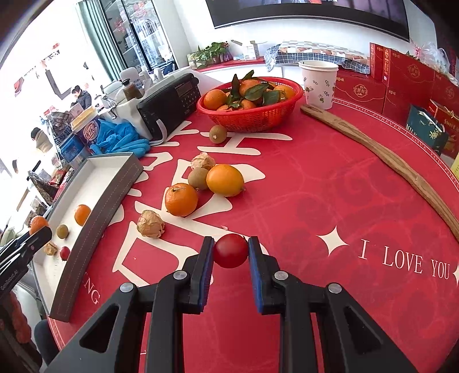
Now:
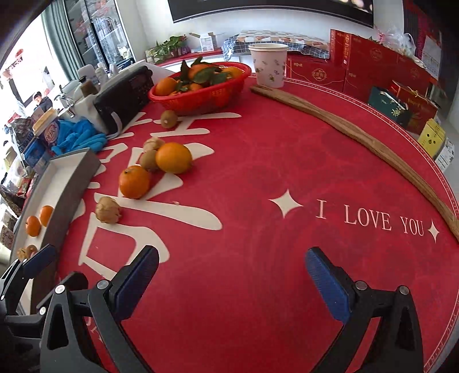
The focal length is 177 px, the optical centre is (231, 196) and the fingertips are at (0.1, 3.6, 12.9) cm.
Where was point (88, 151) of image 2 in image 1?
[130, 156]
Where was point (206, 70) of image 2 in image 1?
[258, 87]
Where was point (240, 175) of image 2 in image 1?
[290, 206]
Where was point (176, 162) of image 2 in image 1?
[227, 186]
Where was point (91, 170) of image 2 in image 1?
[132, 176]
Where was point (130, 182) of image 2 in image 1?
[178, 201]
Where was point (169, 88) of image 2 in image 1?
[218, 101]
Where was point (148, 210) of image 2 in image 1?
[194, 231]
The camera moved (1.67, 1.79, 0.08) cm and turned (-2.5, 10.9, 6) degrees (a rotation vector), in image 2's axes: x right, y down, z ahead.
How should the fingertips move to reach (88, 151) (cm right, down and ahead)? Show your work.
In image 1: (130, 156)
Lens distortion: too large to triangulate
Estimated depth ≈ 19.4 cm
Right of the camera ≈ -21.3 cm
Down from the camera ≈ -6.7 cm
From the fingertips = (right, down, depth) − fingertips = (-21.3, -6.7, 19.4) − (0.1, 3.6, 12.9) = (-21.4, -10.3, 6.5) cm
Between the fingers? no
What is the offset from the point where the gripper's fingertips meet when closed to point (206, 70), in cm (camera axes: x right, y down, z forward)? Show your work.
In image 1: (258, 87)
Lens distortion: too large to triangulate
Estimated depth ≈ 19.7 cm
Right of the camera ≈ -3.4 cm
Down from the camera ≈ -17.2 cm
From the fingertips = (right, down, depth) − fingertips = (-3.4, -17.2, 19.7) − (0.1, 3.6, 12.9) = (-3.5, -20.8, 6.8) cm
Between the fingers? no
